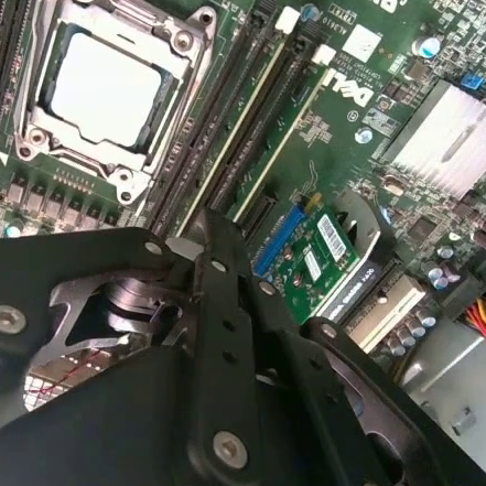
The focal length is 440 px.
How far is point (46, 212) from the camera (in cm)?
23.4
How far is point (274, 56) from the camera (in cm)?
19.2
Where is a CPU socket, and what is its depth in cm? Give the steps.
Pixel: (115, 72)
Opposite edges: (22, 76), (188, 110)
Apparent size = √((188 - 22)² + (110 - 76)²) = 169 px
True size ≈ 7.8 cm
Depth = focal length · true size / apparent size = 440 · 7.8 / 169 = 20.3 cm
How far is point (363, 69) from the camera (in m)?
0.198
